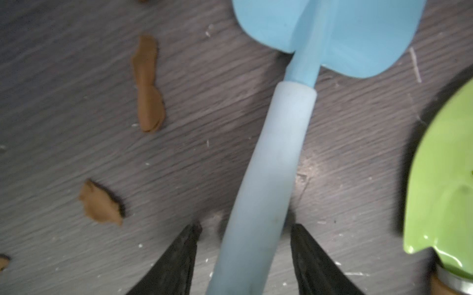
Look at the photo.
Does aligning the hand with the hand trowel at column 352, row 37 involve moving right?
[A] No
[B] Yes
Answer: [B] Yes
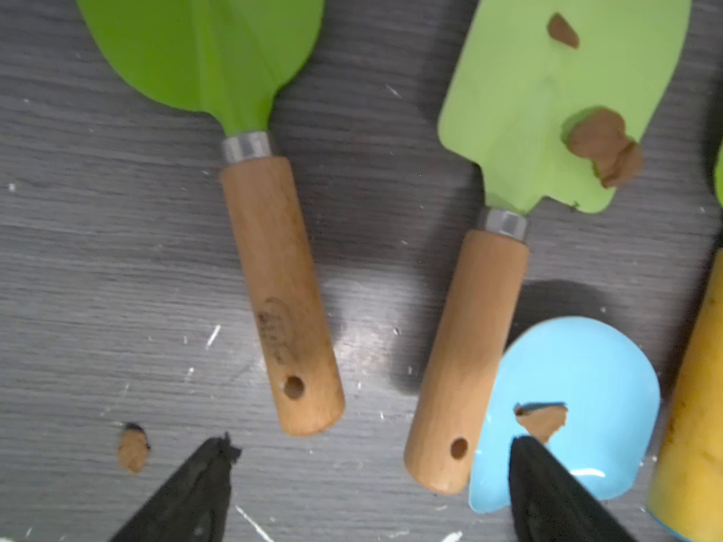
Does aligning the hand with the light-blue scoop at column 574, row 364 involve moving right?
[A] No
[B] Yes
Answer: [B] Yes
